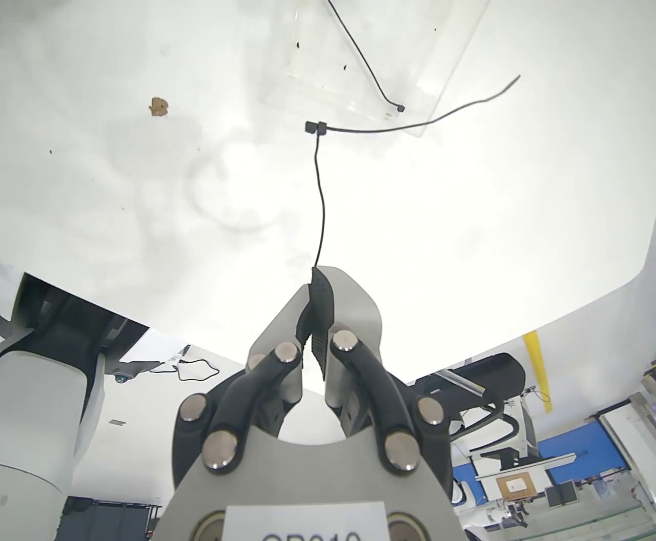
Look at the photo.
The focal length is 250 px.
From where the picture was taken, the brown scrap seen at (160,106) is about 0.166 m away.
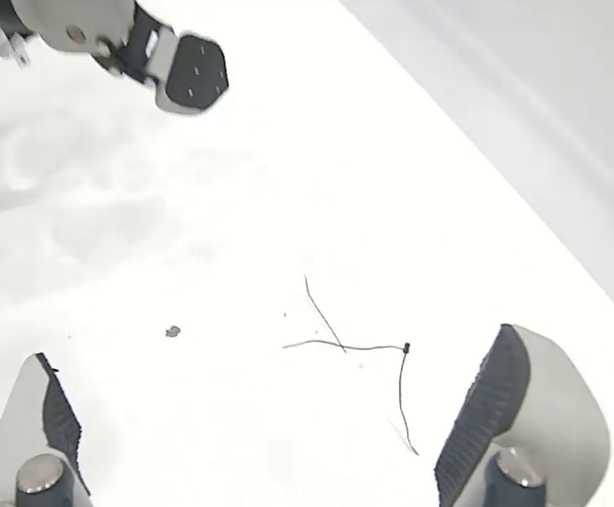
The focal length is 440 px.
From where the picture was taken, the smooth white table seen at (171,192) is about 0.448 m away.
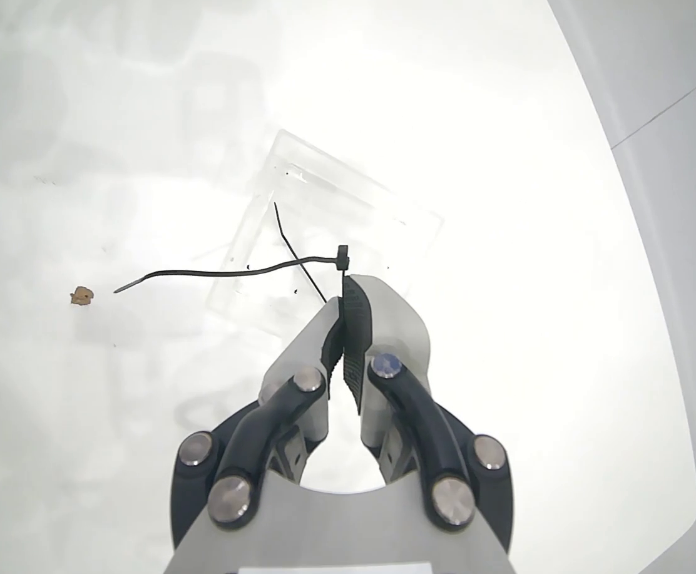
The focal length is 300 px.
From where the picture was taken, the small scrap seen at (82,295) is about 0.182 m away.
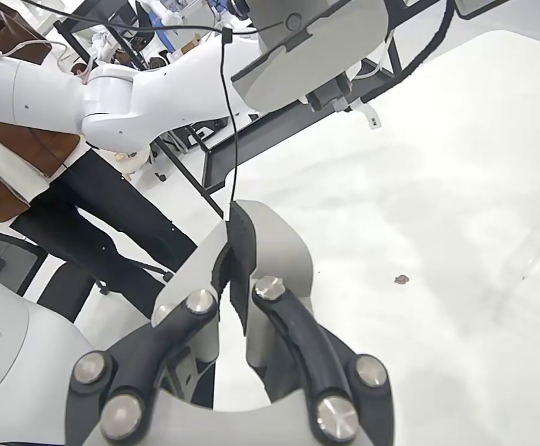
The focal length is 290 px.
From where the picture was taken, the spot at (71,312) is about 1.026 m away.
